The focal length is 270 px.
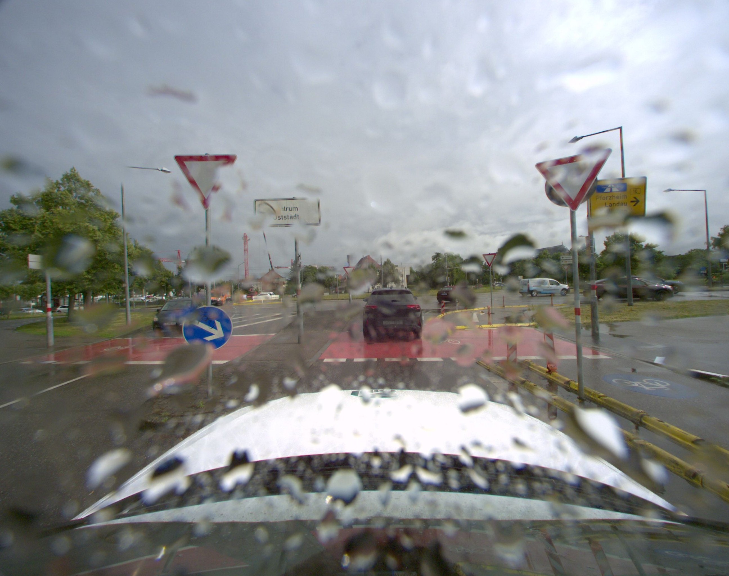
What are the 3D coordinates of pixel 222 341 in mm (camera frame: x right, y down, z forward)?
(-1996, 744, 3713)

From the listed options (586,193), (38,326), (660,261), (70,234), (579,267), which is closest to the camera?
(586,193)

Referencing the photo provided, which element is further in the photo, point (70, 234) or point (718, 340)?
point (70, 234)

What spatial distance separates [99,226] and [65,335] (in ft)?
31.3

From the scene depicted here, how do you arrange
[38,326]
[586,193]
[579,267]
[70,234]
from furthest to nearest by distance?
[579,267] > [38,326] > [70,234] > [586,193]

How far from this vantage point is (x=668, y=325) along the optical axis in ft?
28.2

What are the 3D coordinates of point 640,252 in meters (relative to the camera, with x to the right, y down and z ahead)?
(44.57, -5.51, 44.93)

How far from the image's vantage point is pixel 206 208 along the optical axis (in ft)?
12.5

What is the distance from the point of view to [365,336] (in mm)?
7764

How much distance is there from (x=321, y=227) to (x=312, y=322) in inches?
202

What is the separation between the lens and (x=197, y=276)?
7195cm

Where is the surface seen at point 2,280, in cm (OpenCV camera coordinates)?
(-5562, -85, 4137)

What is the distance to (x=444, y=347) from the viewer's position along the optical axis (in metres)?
7.09

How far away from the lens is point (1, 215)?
20.9 m

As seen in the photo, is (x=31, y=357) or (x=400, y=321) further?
(x=31, y=357)

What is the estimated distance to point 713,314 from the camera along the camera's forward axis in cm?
1121

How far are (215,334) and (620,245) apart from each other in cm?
6546

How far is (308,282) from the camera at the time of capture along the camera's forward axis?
8.06 metres

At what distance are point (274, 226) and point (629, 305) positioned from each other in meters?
18.1

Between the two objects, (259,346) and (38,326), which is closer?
(259,346)

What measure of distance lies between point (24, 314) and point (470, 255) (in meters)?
59.6

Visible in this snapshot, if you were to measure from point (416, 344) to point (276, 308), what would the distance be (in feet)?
14.9

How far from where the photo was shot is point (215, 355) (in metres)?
3.79
